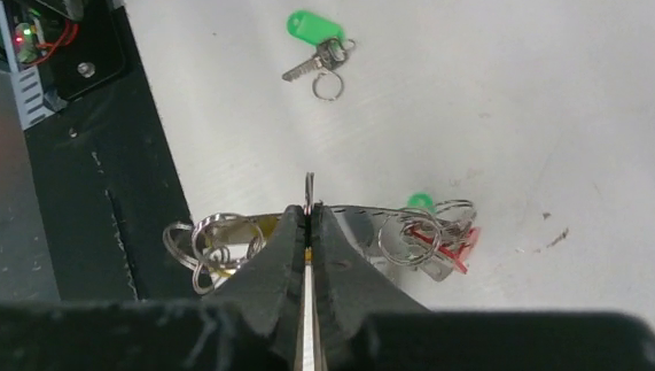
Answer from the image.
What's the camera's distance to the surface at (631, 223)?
31.4 cm
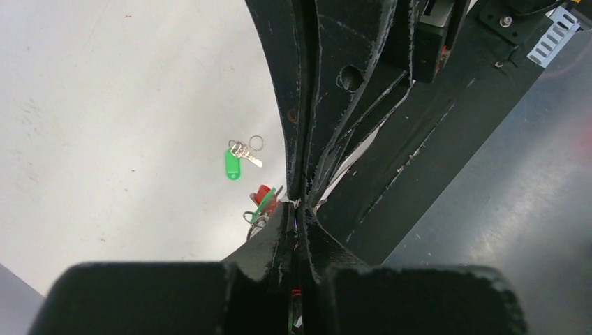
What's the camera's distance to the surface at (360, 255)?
45.5 cm
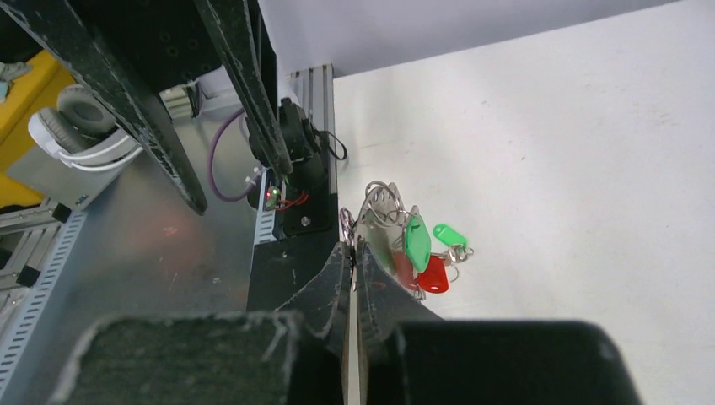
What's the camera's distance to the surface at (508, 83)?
61.4 cm
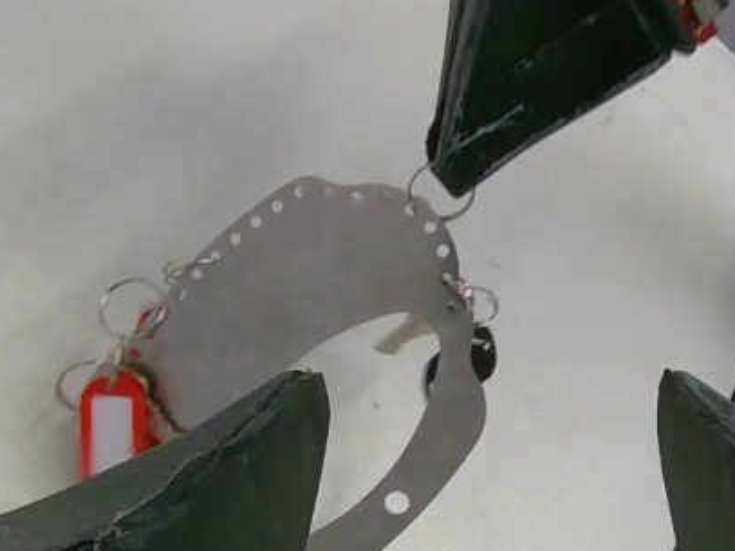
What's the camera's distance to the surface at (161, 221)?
37.9 cm
